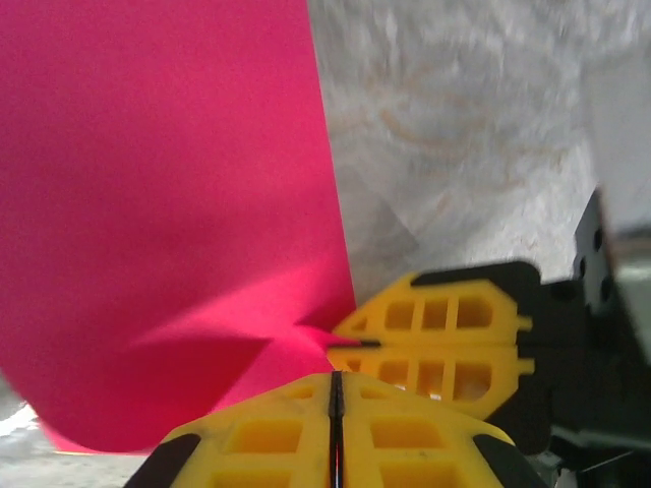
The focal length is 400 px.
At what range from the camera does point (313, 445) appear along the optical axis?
0.195 ft

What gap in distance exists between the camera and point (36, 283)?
88mm

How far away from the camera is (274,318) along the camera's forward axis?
12.8 centimetres

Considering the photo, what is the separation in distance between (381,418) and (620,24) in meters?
0.274

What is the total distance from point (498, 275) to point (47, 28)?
125 millimetres

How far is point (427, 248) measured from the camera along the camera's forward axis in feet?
0.549

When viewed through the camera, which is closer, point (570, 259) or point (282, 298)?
point (282, 298)

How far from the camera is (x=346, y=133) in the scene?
0.130 metres

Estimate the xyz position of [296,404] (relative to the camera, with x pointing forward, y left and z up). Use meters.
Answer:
(0.072, 0.006, -0.029)

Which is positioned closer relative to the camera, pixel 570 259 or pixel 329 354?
pixel 329 354

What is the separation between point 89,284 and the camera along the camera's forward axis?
0.309ft

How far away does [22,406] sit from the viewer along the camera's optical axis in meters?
0.091

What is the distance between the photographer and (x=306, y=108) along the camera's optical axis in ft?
0.388

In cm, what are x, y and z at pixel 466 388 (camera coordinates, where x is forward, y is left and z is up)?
(11.2, -3.8, -4.1)

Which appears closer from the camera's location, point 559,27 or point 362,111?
point 362,111

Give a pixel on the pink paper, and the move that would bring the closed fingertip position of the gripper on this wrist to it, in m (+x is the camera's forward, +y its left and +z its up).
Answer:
(154, 203), offset (0.006, 0.045, 0.045)

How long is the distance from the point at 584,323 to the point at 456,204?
80mm
